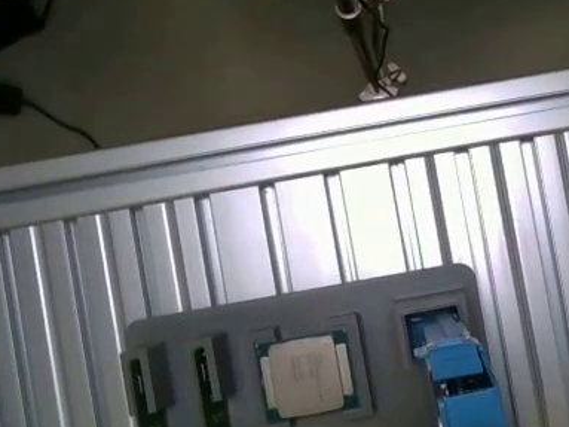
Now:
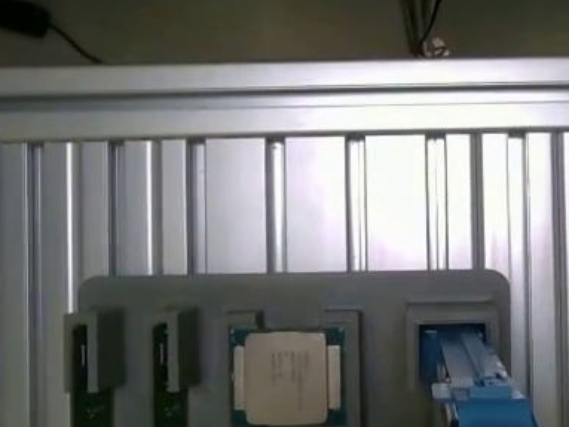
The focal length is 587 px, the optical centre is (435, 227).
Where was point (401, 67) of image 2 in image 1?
[357, 111]
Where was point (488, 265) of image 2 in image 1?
[455, 260]
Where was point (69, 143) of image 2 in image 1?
[97, 215]
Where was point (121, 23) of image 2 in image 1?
[91, 89]
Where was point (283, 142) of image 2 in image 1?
[272, 186]
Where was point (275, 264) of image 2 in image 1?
[282, 286]
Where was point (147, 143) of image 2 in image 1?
[162, 205]
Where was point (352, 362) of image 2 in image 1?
[357, 354]
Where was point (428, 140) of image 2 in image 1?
[391, 166]
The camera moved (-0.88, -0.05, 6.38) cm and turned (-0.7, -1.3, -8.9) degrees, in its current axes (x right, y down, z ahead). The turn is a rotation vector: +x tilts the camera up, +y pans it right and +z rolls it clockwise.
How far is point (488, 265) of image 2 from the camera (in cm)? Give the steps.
In image 1: (455, 260)
Lens distortion: small
With the camera's turn undone = (455, 260) rotated by (0.7, 1.3, 8.9) degrees = (463, 257)
Shift in x = 463 − 488 = -25 px
Pixels from centre = 463 − 435 = 28 px
Depth = (focal length × move right − pixels from centre × move ahead) ÷ shift = (587 × (-0.88) − 28 × 6.38) ÷ (-25) = (-516.56 − 178.64) ÷ (-25) = -695.2 ÷ (-25) = 27.8 cm
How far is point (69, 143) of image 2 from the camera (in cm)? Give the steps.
In image 1: (97, 215)
Lens distortion: small
With the camera's turn undone = (97, 215) rotated by (0.7, 1.3, 8.9) degrees = (121, 158)
Shift in x = 121 − 69 = 52 px
Pixels from centre = 121 − 435 = -314 px
Depth = (focal length × move right − pixels from centre × move ahead) ÷ shift = (587 × (-0.88) − (-314) × 6.38) ÷ 52 = (-516.56 − (-2003.32)) ÷ 52 = 1486.76 ÷ 52 = 28.6 cm
